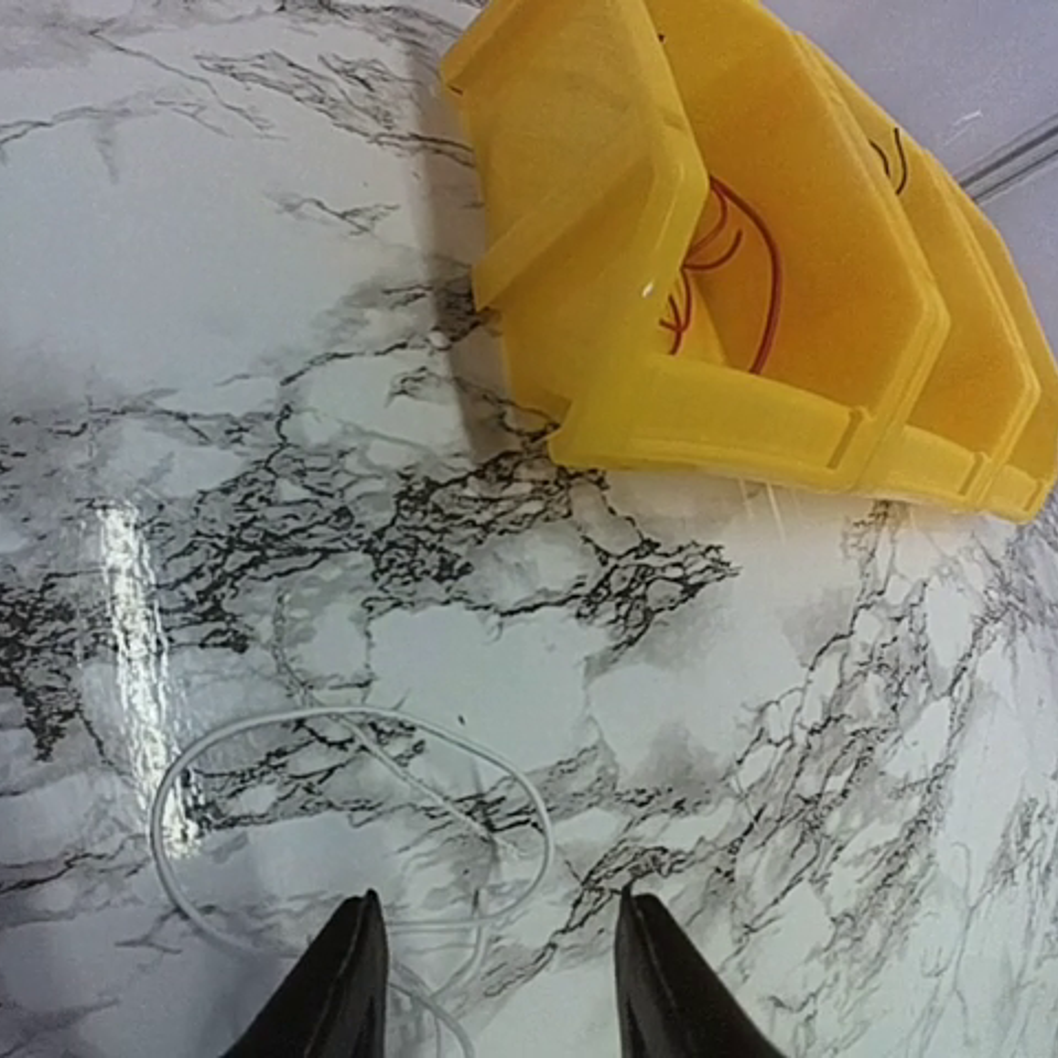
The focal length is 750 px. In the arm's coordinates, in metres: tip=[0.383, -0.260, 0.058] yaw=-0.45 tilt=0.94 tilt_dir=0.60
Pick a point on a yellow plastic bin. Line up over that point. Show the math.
Yellow plastic bin: at (605, 109)
Where the gripper would land: (356, 893)
Offset right in the picture ≈ 0.020 m
Offset up in the picture ≈ 0.158 m
Picture right, in the arm's axes = (cos(yaw), sin(yaw)) = (cos(-0.45), sin(-0.45)) = (0.900, -0.435)
Picture up, in the arm's axes = (-sin(yaw), cos(yaw)) = (0.435, 0.900)
Move = offset right · picture right + offset up · picture up = 0.020 · (0.900, -0.435) + 0.158 · (0.435, 0.900) = (0.087, 0.134) m
Target = tip + move = (0.383, -0.260) + (0.087, 0.134) = (0.470, -0.126) m
Length of the move = √(0.087² + 0.134²) = 0.160 m
Lined up already (within 0.02 m)? 0.160 ≥ 0.02, so no
